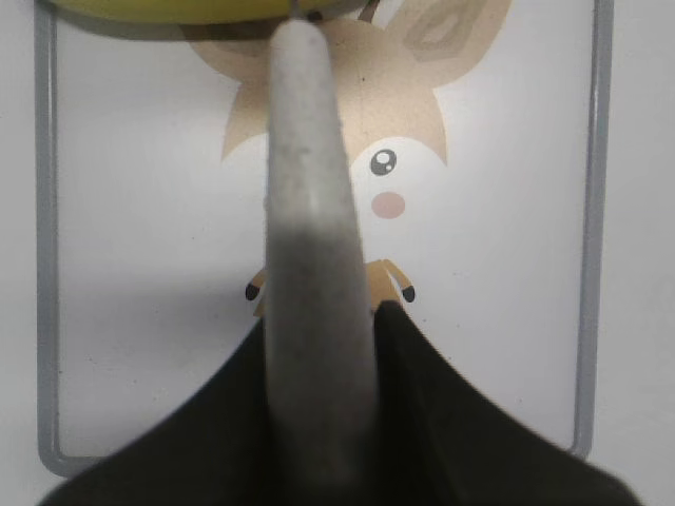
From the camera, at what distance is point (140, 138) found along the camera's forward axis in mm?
203

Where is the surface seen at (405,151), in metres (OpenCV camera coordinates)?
(0.027, -0.033, 0.207)

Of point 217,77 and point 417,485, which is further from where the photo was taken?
point 217,77

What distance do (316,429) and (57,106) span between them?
0.587 ft

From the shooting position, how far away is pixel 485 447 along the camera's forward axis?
66 mm

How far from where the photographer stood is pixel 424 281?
21.1 centimetres

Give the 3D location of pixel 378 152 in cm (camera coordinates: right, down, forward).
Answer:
(1.6, -3.3, 20.7)

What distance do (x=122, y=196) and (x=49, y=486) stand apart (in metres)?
0.124

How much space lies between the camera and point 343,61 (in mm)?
204

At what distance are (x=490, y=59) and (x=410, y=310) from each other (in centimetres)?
10.5

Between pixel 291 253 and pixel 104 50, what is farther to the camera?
pixel 104 50

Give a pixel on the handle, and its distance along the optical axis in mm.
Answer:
(312, 211), 80 mm

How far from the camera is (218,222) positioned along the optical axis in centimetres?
20.5

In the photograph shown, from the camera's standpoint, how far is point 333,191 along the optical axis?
0.271ft

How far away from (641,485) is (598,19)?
0.648ft

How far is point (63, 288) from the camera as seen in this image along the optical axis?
205mm

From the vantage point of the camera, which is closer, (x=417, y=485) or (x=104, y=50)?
(x=417, y=485)

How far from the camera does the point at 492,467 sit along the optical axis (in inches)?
2.39
